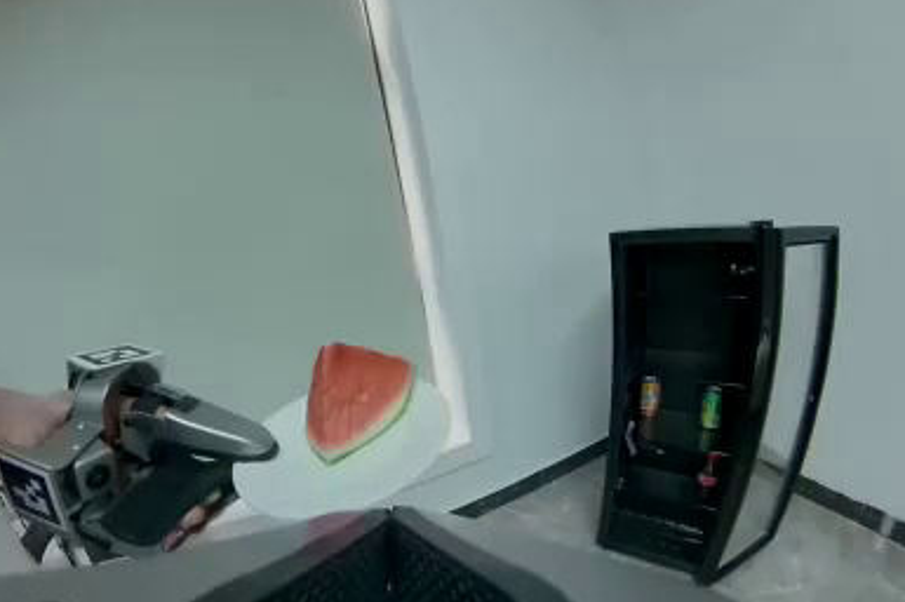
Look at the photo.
- I'm about to grab the wedge. How wide is it?
- About 6.1 centimeters
- How distant is the wedge at pixel (358, 396) from the plate at pixel (398, 443)?
- About 4.0 centimeters
